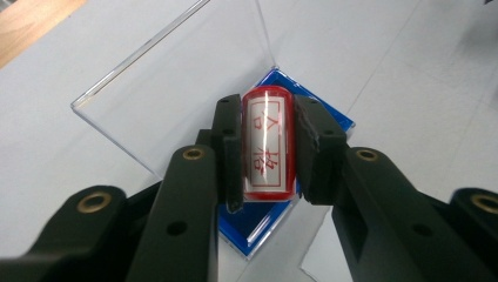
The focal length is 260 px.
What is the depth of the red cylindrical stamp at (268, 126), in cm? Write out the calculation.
Real size ~ 4.7 cm
Opposite edges: (268, 86), (268, 200)
Apparent size = 200 - 86 = 114 px
Depth = focal length * real size / apparent size = 260 * 4.7 / 114 = 10.7 cm
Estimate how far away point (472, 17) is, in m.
0.268
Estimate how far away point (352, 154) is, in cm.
8.0
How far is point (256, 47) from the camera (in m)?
0.251
